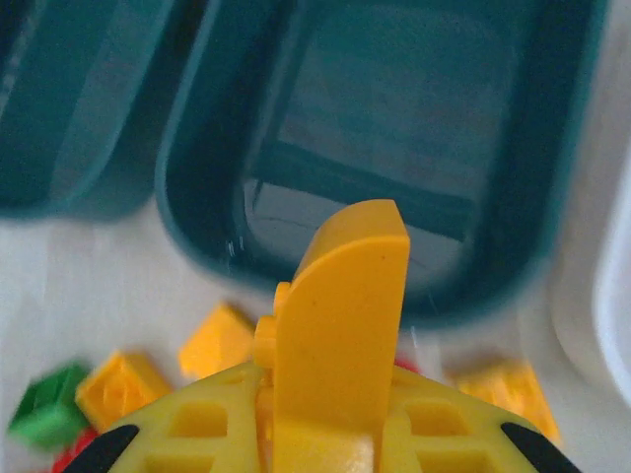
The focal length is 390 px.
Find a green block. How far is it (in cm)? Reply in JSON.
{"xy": [46, 423], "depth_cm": 19.5}
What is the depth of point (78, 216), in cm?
18.8
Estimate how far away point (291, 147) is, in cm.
22.8
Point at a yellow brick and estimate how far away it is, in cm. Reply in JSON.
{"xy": [507, 384], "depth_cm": 15.8}
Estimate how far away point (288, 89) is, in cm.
23.4
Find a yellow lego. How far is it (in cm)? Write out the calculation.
Pixel: (220, 345)
Opposite edges: (195, 377), (244, 317)
Size in the image = √((244 − 195)² + (377 − 317)²) = 77 px
Physical size ≈ 4.0 cm
Depth = focal length × physical size / size in the image = 390 × 4.0 / 77 = 20.3 cm
